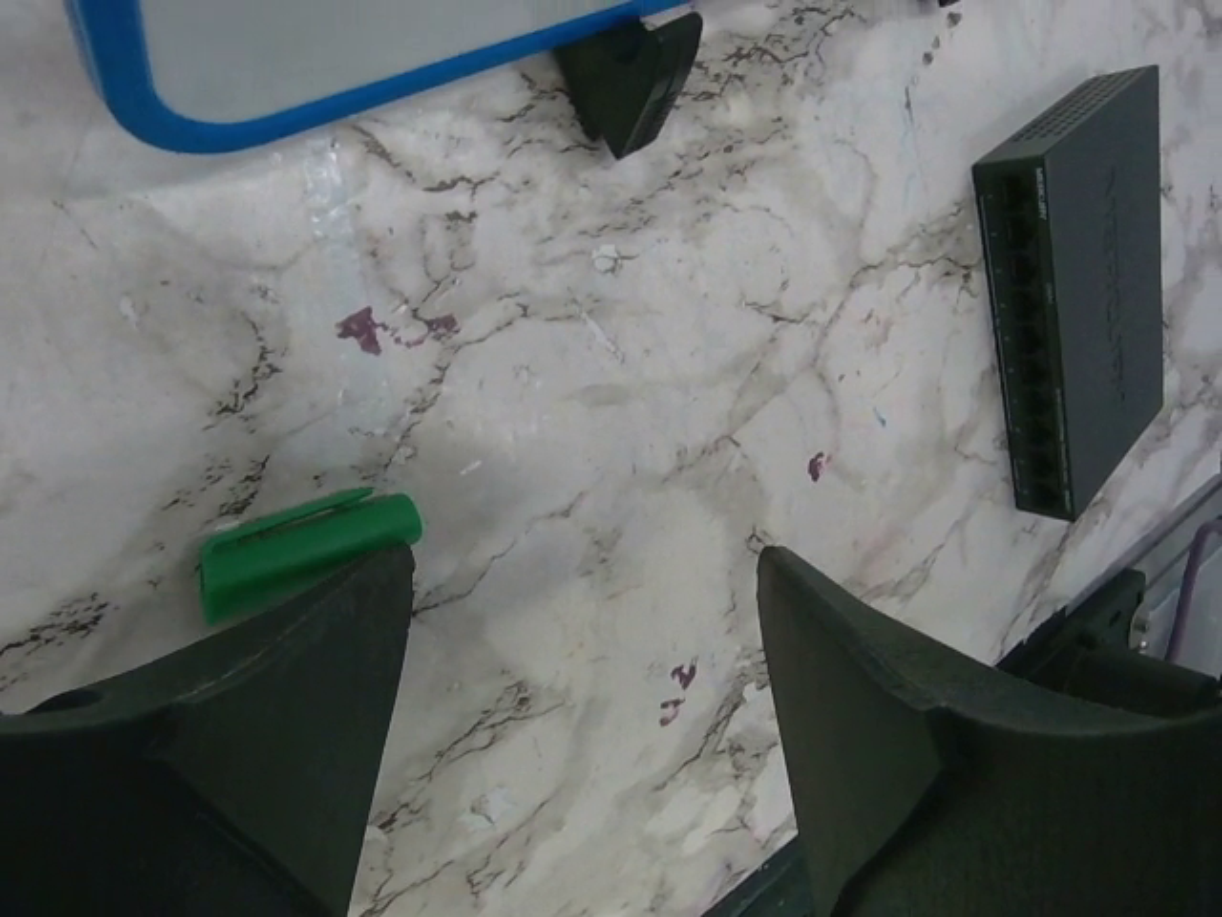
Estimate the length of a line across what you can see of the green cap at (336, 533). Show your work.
True size ≈ 4.0 cm
Endpoints: (202, 587), (413, 503)
Size in pixels = sqrt((413 - 202)^2 + (587 - 503)^2) = 227 px
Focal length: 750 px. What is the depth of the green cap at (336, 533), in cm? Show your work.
Depth = focal length * true size / size in pixels = 750 * 4.0 / 227 = 13.2 cm
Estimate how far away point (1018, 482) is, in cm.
33.1
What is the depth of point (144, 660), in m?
0.13
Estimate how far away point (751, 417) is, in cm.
22.1
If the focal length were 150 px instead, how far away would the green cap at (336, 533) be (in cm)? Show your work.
Depth = focal length * true size / size in pixels = 150 * 4.0 / 227 = 2.6 cm
